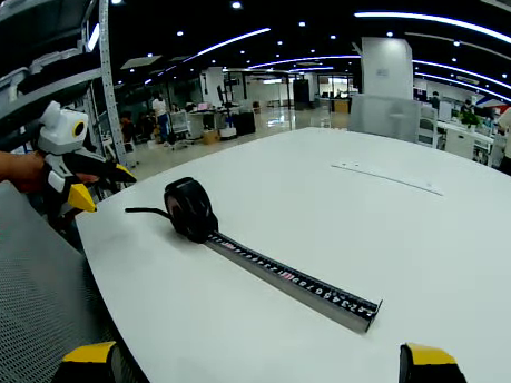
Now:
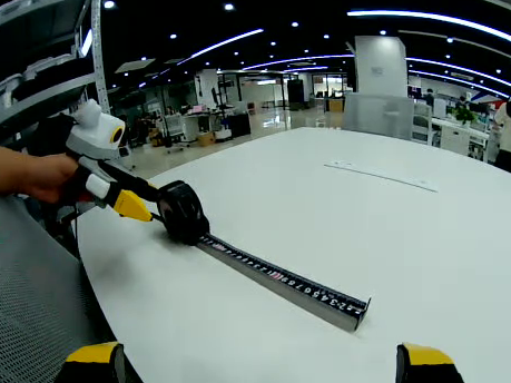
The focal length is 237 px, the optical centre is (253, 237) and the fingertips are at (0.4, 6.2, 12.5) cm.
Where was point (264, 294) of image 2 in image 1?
[274, 294]
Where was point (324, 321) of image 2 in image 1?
[334, 322]
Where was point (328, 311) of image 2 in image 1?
[339, 312]
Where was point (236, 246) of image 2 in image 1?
[246, 245]
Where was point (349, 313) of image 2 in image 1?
[360, 315]
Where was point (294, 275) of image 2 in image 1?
[305, 276]
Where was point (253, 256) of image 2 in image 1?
[263, 256]
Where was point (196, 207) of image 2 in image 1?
[205, 204]
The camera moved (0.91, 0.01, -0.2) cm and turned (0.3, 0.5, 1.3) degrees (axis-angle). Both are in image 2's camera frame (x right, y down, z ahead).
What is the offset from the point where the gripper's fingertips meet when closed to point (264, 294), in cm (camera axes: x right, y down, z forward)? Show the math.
In image 1: (274, 294)
Lens distortion: small
Without the rotation = (274, 294) rotated by (-0.3, -0.5, -1.3) degrees = (273, 295)
Parallax in x = 273 - 264 = 9 px, too small to triangulate
Estimated depth ≈ 24.7 cm
Right of the camera ≈ 1.1 cm
Down from the camera ≈ 6.1 cm
Offset = (right, down, depth) - fingertips = (1.1, 6.1, 24.7) - (0.4, 6.2, 12.5) = (0.7, -0.1, 12.2) cm
If I closed now, would that point be between the fingertips? no
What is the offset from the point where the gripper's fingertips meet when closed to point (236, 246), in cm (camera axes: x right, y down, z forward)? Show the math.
In image 1: (246, 245)
Lens distortion: small
Without the rotation = (246, 245) rotated by (-0.3, -0.5, -1.3) degrees = (244, 246)
Parallax in x = 244 - 236 = 8 px, too small to triangulate
Estimated depth ≈ 32.7 cm
Right of the camera = (x - centre x) * depth / focal length = (236 - 253) * 32.7 / 237 = -2.3 cm
Down from the camera = (y - centre y) * depth / focal length = (246 - 237) * 32.7 / 237 = 1.2 cm
Offset = (right, down, depth) - fingertips = (-2.3, 1.2, 32.7) - (0.4, 6.2, 12.5) = (-2.7, -5.0, 20.2) cm
If I closed now, would that point be between the fingertips? no
